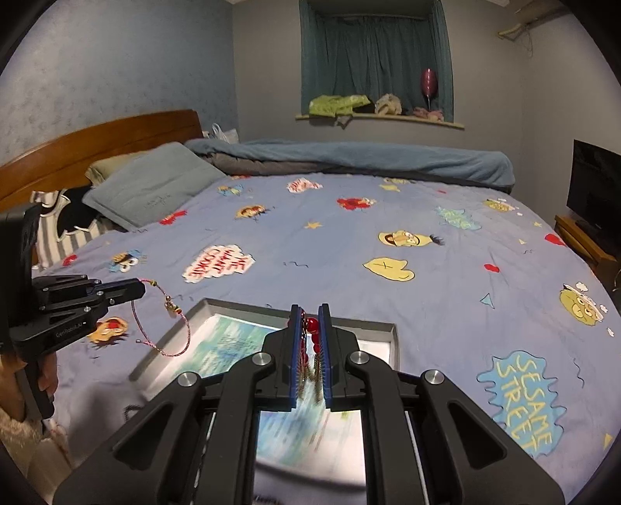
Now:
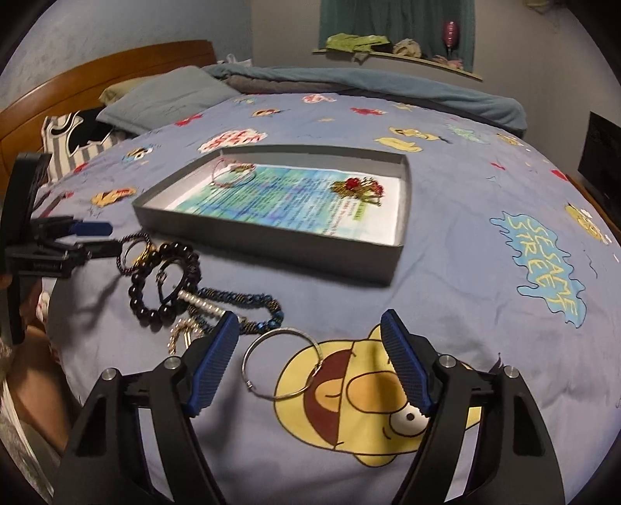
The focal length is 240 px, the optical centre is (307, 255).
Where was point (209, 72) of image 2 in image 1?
[193, 150]
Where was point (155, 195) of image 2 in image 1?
[148, 365]
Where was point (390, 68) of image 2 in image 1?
[373, 133]
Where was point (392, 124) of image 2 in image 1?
[381, 225]
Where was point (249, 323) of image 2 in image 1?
out of view
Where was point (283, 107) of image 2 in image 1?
[268, 203]
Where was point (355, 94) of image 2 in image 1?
[341, 171]
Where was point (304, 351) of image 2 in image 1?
out of view
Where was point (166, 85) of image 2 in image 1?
[151, 168]
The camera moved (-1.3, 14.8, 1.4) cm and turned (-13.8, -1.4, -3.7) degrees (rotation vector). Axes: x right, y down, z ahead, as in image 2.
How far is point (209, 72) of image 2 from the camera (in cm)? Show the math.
Same point in image 1: (193, 150)
Lens distortion: too large to triangulate
Estimated depth ≈ 109.6 cm
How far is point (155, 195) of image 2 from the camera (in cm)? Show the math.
Same point in image 1: (148, 365)
Lens distortion: too large to triangulate
Estimated depth ≈ 26.4 cm
